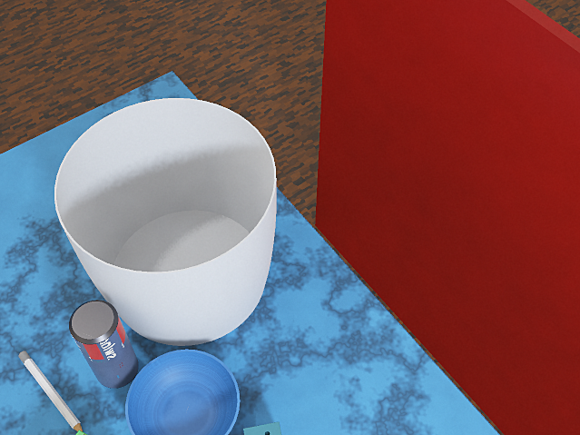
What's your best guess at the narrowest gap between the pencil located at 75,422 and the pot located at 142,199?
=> about 4.4 inches
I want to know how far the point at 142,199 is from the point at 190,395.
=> about 10.8 inches
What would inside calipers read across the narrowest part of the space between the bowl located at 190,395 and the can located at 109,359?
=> about 0.6 inches
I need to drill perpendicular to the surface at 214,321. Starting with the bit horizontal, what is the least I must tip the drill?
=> about 7 degrees
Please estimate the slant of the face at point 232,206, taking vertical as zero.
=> about 9 degrees
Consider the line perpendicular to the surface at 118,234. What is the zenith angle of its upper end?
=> about 81 degrees
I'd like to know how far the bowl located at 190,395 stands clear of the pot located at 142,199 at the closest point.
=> about 0.6 inches
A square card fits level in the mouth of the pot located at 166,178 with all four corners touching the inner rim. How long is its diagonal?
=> about 9.4 inches
